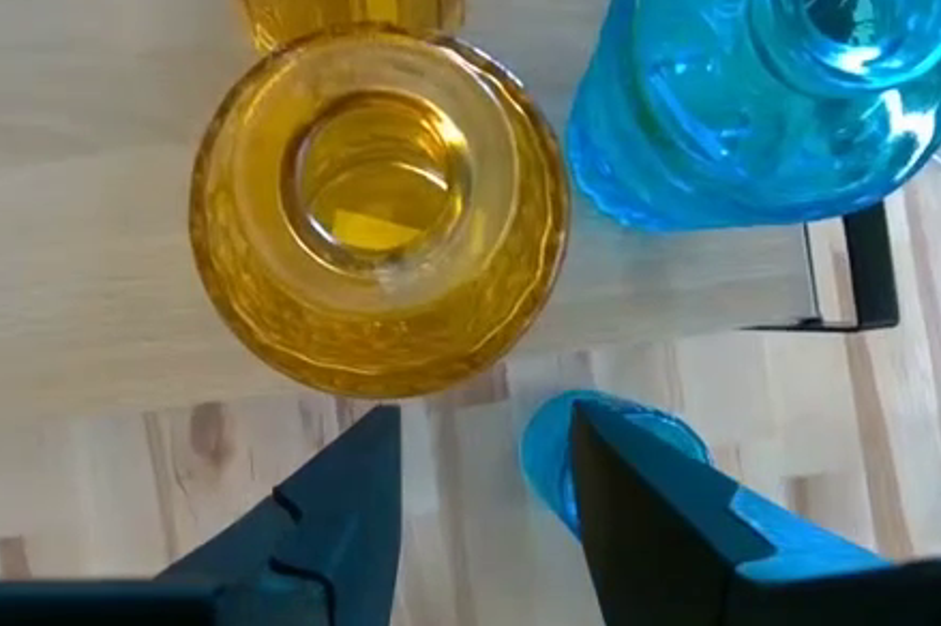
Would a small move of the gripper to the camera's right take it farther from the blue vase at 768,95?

No

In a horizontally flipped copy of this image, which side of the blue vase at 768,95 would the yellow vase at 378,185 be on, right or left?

Right

